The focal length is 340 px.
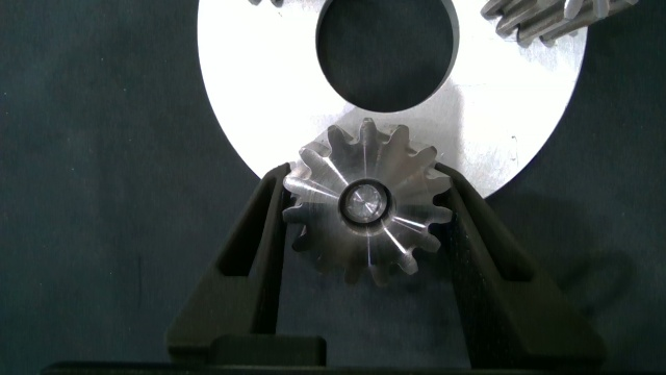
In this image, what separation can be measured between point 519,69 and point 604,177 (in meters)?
0.058

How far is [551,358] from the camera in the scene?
0.206ft

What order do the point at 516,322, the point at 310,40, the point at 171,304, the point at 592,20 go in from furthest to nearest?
the point at 171,304 > the point at 310,40 > the point at 592,20 > the point at 516,322

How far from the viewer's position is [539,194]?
134 millimetres

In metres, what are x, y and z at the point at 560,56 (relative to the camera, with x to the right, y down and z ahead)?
(0.079, -0.045, 0.116)

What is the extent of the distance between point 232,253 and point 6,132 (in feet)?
0.424

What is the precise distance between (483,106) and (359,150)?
0.055m

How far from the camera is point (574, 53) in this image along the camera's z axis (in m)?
0.116

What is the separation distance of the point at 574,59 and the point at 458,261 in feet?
0.275

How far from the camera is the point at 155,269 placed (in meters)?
0.147

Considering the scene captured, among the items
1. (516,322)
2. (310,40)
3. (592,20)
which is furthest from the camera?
(310,40)

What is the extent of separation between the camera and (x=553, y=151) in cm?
13.1

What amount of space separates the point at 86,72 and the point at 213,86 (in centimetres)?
5.6

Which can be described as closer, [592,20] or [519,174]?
[592,20]

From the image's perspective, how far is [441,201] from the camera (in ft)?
0.358

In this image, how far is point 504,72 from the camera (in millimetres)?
117

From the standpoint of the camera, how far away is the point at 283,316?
14.9 cm

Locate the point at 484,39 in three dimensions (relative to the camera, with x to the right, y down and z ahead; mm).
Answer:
(52, -51, 115)

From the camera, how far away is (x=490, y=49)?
0.116 metres

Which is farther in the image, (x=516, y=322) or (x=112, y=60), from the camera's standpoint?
(x=112, y=60)

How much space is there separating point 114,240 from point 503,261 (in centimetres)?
15.0

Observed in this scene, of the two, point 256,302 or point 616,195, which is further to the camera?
point 616,195

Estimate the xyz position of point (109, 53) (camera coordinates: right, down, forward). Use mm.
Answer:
(-87, -52, 131)
